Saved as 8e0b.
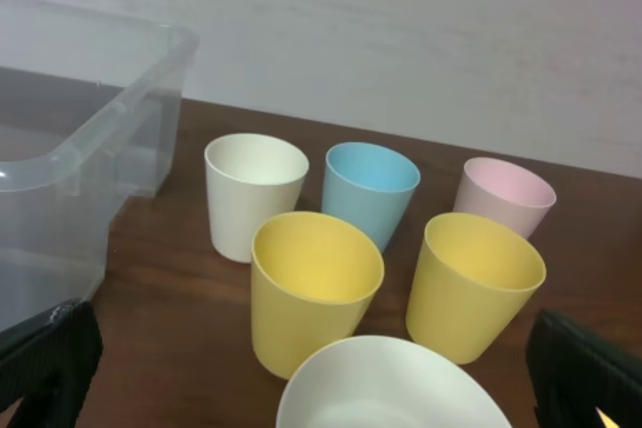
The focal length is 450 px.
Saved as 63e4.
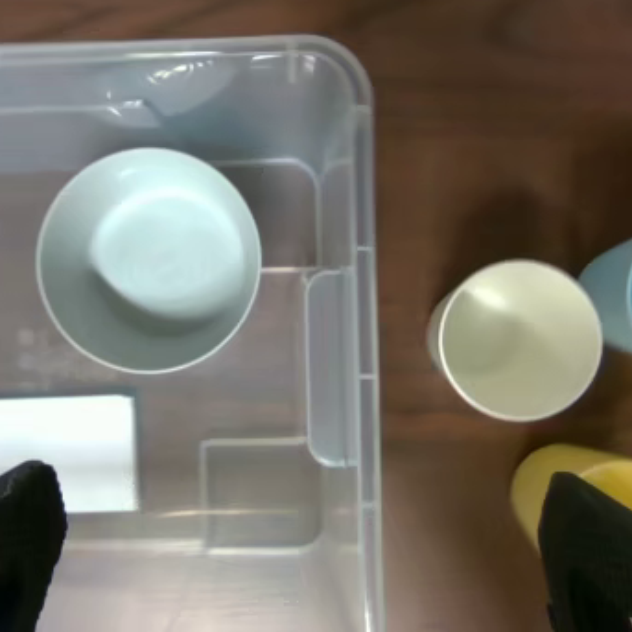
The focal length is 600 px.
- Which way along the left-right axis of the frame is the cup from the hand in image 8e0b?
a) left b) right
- b
